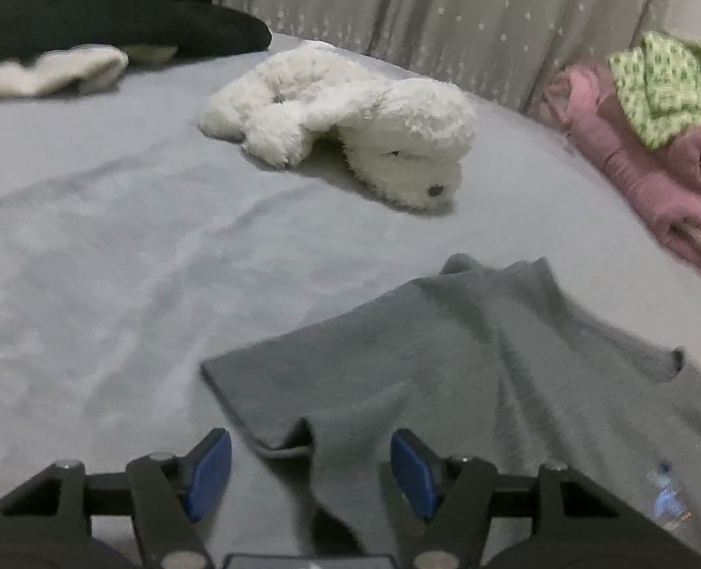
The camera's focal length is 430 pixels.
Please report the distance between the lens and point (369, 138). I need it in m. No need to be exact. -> 0.36
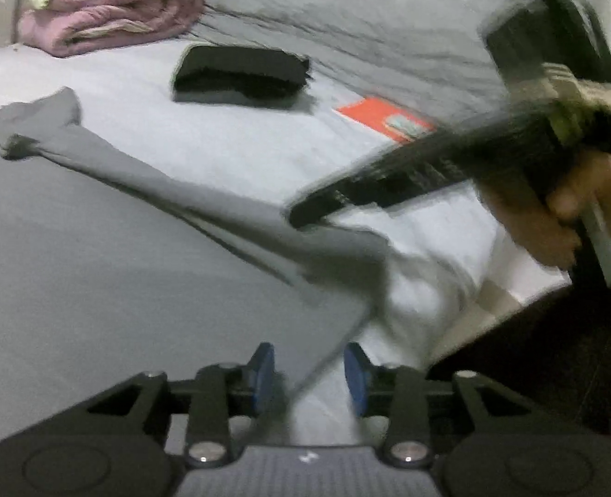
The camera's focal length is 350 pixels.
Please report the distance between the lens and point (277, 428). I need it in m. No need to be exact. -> 0.14
